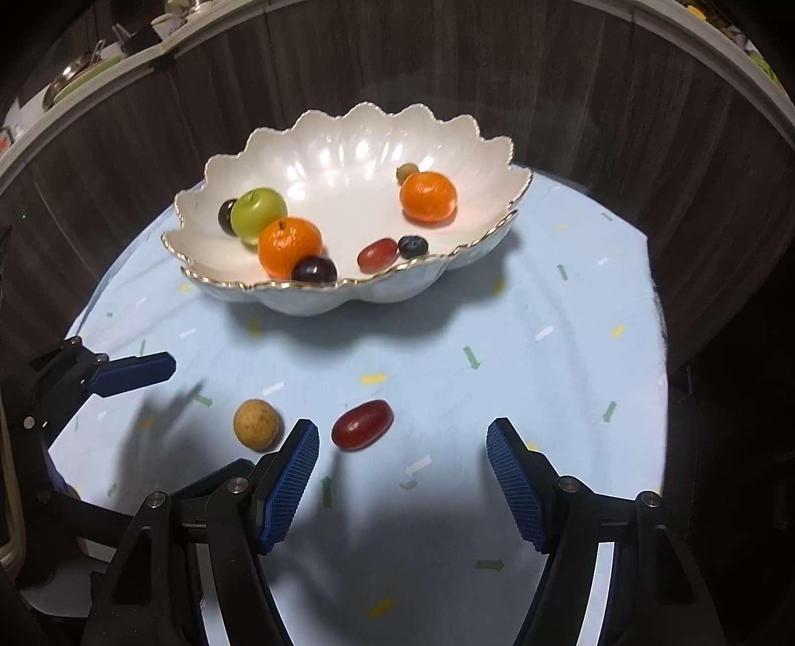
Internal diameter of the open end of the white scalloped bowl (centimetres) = 27.2
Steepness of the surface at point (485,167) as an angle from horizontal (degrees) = 52
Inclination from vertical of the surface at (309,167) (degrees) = 47
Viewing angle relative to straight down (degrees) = 36
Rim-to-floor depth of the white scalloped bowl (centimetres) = 6.2
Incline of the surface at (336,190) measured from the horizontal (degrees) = 4
